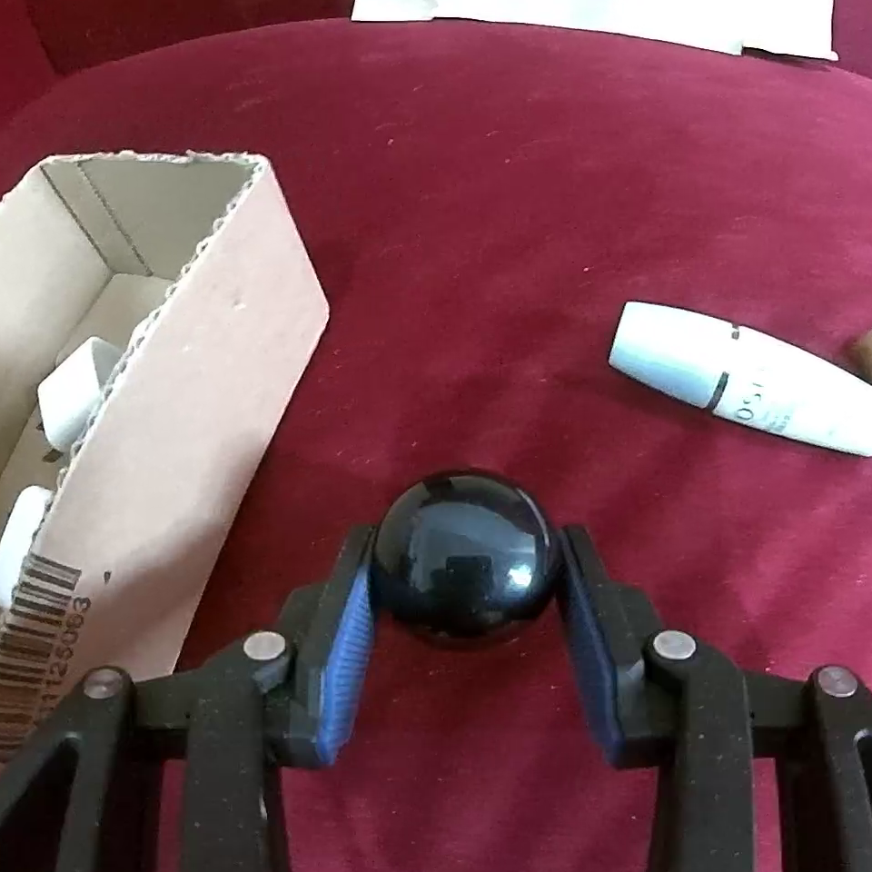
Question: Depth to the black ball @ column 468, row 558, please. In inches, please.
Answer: 3.9 in.

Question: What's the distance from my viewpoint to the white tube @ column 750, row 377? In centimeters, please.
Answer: 13.7 cm.

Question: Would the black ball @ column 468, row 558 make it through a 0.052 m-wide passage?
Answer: Yes.

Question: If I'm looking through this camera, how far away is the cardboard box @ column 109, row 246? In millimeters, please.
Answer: 186 mm.

